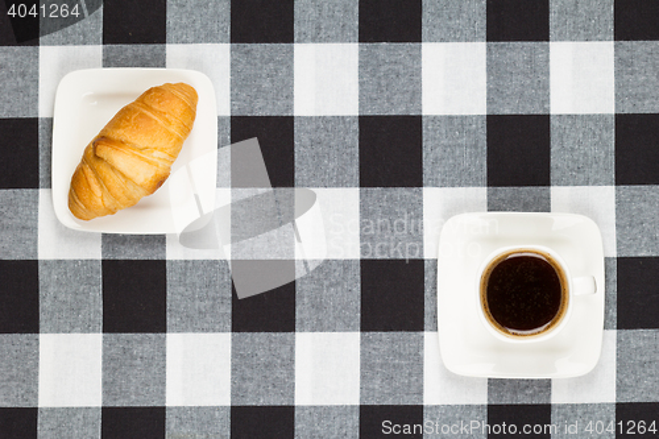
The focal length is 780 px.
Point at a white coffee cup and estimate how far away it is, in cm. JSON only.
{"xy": [527, 293], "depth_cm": 62.4}
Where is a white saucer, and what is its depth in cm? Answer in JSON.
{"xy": [464, 306], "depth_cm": 64.6}
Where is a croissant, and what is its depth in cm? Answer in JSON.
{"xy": [133, 152], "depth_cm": 61.1}
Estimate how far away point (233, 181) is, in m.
0.669
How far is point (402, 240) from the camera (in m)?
0.665
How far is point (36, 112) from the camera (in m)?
0.665
